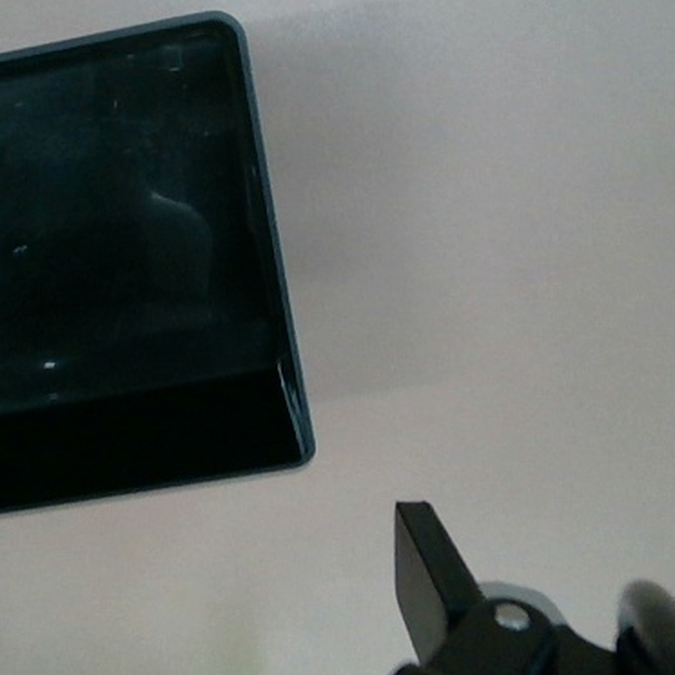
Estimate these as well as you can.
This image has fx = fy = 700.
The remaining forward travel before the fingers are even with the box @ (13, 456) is 257 mm.
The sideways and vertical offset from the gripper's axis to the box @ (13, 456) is 122 mm left and 91 mm down.
